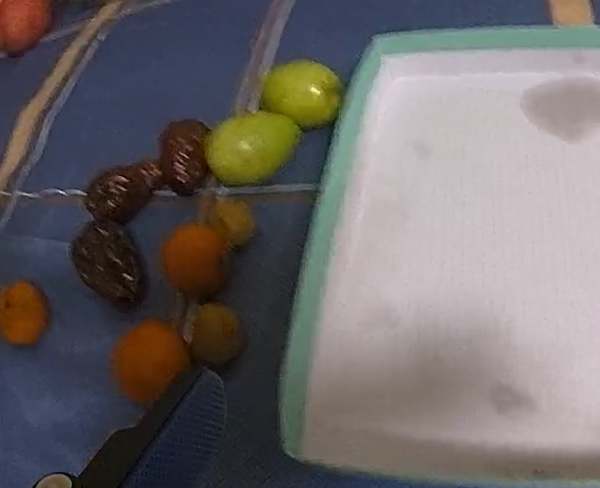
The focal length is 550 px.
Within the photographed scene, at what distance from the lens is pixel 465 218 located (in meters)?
0.245

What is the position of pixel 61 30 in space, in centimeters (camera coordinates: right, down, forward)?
(-27.7, -22.1, 53.7)

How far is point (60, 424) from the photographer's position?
263 millimetres

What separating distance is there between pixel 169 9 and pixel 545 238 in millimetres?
391

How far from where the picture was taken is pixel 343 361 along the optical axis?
229 mm

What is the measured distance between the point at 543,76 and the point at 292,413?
0.727ft

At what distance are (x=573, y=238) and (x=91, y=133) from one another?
337mm

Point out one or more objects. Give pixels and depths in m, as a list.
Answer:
- tray (330, 207): 0.247 m

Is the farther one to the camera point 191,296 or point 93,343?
point 93,343

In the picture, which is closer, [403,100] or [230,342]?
[230,342]

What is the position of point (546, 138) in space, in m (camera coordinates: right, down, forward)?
(0.122, -0.053, 0.252)

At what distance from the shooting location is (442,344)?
0.217m

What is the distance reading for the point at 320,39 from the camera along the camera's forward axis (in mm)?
354

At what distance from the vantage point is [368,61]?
0.289m

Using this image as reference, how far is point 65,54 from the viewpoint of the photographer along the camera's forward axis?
0.490 meters

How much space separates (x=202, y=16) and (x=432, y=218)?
292 mm

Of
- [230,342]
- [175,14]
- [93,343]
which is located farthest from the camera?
[175,14]

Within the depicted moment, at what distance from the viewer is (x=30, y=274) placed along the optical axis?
33.3cm
